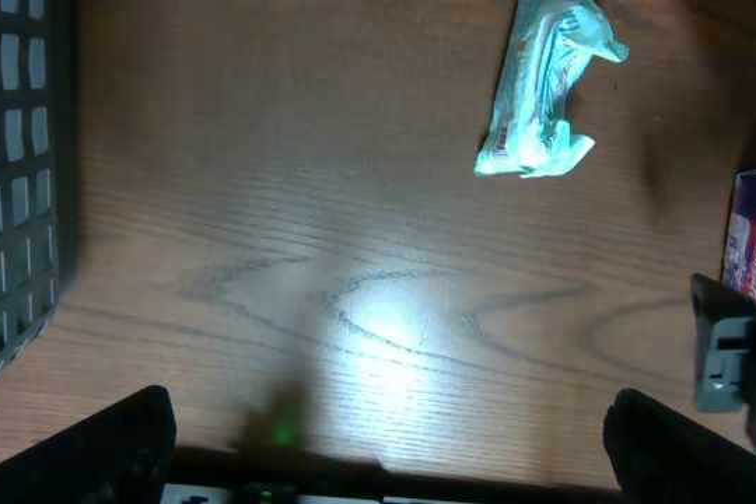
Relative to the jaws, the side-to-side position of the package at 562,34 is 95 mm to the right.
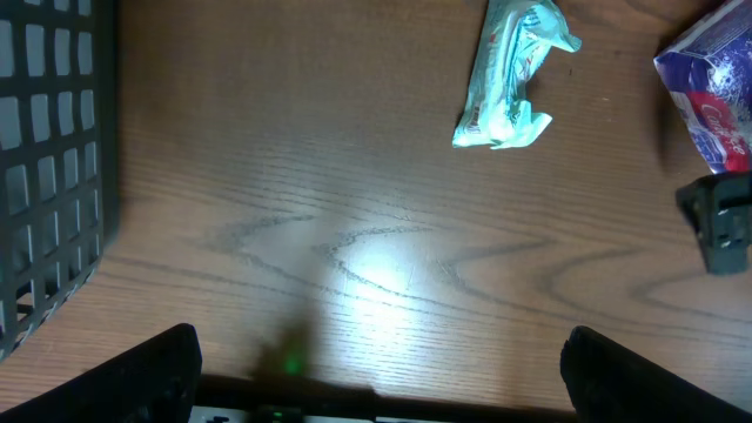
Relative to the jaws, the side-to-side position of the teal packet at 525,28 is 95 mm to the right.
